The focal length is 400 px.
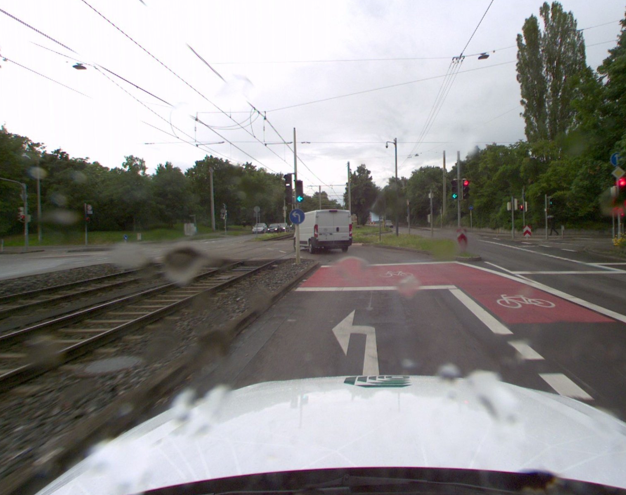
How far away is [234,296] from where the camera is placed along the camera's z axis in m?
9.28

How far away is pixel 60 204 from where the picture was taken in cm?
5101

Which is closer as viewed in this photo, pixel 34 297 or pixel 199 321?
pixel 199 321

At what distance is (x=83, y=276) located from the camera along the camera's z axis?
14.7 metres

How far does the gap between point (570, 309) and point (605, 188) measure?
14.5m

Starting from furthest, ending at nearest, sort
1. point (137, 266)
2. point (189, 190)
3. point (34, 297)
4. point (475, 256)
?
point (189, 190) > point (137, 266) > point (475, 256) > point (34, 297)

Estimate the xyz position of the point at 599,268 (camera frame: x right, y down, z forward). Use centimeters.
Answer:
(893, 66, 1134)

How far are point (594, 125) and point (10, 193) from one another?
59257 mm

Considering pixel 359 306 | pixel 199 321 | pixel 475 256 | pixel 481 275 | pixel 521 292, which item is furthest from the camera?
pixel 475 256

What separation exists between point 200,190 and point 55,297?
6394cm

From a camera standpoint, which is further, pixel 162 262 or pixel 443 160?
pixel 443 160

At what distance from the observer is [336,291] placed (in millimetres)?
9043

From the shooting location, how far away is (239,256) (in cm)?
2025

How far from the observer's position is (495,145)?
4173 cm

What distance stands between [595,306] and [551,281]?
9.83 feet

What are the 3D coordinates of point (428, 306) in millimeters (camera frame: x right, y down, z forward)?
(2138, 1062, 7140)

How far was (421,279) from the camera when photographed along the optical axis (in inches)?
406

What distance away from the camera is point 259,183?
241 ft

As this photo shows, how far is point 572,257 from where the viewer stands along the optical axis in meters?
14.6

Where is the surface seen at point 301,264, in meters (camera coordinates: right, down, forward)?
(-0.34, 0.60, 15.10)

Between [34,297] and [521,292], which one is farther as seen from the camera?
[34,297]

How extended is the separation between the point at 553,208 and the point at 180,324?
35.8 meters

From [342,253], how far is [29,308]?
13.2 m
